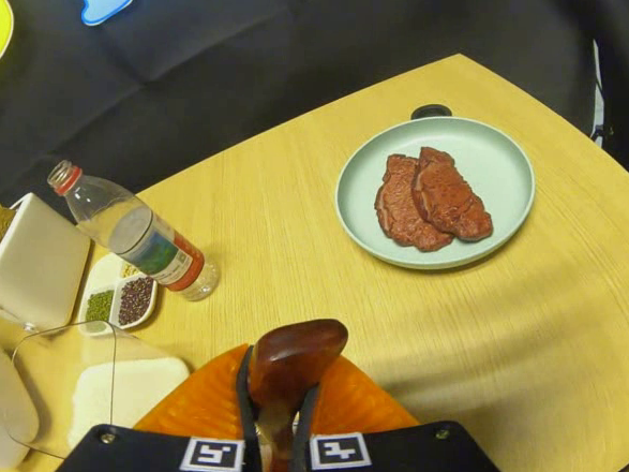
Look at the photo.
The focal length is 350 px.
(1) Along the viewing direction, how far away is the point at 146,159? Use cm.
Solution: Its depth is about 61.2 cm.
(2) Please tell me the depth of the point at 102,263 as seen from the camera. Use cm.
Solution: Maybe 46.8 cm.
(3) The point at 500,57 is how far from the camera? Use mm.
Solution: It's roughly 532 mm from the lens.
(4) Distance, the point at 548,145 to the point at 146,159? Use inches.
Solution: About 26.3 in.
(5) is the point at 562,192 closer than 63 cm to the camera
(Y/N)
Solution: Y.
